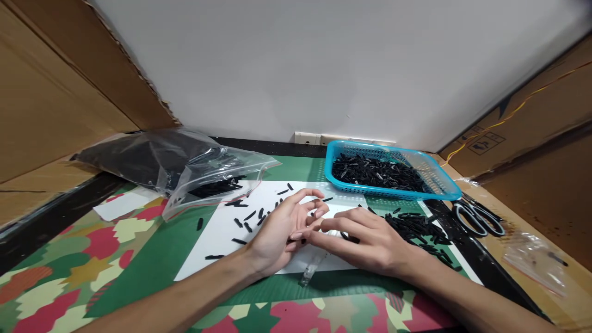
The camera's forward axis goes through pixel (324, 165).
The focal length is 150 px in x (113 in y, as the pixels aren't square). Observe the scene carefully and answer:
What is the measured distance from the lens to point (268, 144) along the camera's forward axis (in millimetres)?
473

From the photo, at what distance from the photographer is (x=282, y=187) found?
1.086ft

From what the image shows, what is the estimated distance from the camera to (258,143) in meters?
0.47

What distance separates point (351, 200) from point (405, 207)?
0.418 ft

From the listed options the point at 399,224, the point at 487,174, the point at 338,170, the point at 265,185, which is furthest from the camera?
the point at 487,174

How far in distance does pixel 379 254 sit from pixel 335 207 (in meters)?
0.16

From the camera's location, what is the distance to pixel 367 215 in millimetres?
198

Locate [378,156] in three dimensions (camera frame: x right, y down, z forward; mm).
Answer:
(164, -37, 446)

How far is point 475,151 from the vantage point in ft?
1.46

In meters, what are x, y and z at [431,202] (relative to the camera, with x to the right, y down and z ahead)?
(0.268, 0.120, 0.366)

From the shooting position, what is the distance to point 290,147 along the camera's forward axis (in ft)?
1.57

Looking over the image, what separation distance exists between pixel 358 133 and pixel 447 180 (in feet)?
0.96

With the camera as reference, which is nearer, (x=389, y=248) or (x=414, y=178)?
(x=389, y=248)

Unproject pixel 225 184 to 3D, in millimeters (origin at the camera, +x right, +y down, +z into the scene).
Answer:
(-206, 54, 312)

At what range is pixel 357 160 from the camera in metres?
0.42

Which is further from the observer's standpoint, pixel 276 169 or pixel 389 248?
pixel 276 169

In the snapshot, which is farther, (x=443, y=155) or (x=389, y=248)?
(x=443, y=155)

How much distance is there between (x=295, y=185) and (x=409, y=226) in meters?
0.26

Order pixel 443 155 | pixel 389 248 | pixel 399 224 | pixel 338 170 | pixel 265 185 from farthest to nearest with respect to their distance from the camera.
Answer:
pixel 443 155
pixel 338 170
pixel 265 185
pixel 399 224
pixel 389 248

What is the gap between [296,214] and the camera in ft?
0.75

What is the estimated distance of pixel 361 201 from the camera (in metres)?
0.33

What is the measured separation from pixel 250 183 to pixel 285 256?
19.9 cm

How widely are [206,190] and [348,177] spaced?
28.9 cm
